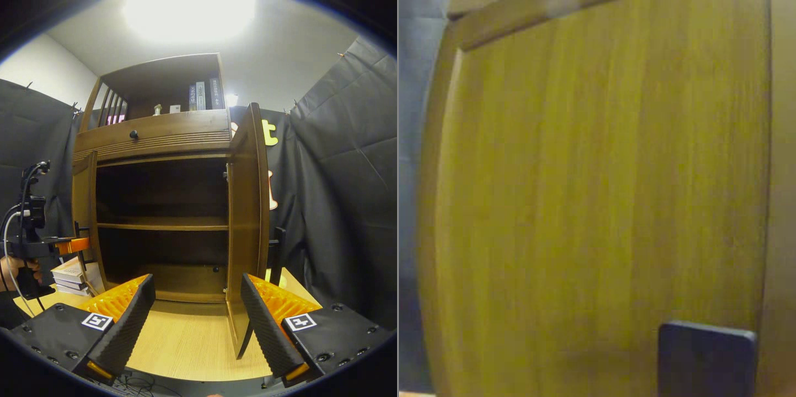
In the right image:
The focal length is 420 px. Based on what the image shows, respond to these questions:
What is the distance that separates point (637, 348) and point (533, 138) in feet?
0.414

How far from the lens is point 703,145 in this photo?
0.530ft

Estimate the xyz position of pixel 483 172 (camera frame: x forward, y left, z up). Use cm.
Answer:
(23.2, 6.5, 1.7)

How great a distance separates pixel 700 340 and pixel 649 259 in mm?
62

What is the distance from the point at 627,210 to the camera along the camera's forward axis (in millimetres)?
179

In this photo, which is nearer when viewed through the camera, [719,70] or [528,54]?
[719,70]

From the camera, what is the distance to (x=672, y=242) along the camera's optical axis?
6.54 inches

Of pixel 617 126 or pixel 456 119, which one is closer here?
pixel 617 126

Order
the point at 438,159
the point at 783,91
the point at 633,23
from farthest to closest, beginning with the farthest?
the point at 438,159 > the point at 633,23 > the point at 783,91

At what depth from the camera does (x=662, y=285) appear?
167 millimetres

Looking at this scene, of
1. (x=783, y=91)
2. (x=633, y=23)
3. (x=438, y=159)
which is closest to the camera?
(x=783, y=91)

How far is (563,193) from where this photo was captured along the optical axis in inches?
7.83

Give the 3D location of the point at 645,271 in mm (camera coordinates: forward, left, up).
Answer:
(172, -20, -35)

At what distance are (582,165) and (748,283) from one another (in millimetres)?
96

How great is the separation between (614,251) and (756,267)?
63mm

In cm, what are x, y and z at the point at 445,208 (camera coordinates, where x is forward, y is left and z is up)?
(25.0, 9.6, -0.6)

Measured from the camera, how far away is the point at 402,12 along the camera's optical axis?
84.3 cm

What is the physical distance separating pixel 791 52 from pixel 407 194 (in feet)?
2.707

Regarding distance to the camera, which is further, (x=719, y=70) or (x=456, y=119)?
(x=456, y=119)

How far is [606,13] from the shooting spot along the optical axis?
0.193 meters

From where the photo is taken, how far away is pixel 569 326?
192mm

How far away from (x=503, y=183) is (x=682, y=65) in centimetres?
11.5

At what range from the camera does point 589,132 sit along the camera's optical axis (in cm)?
19.3
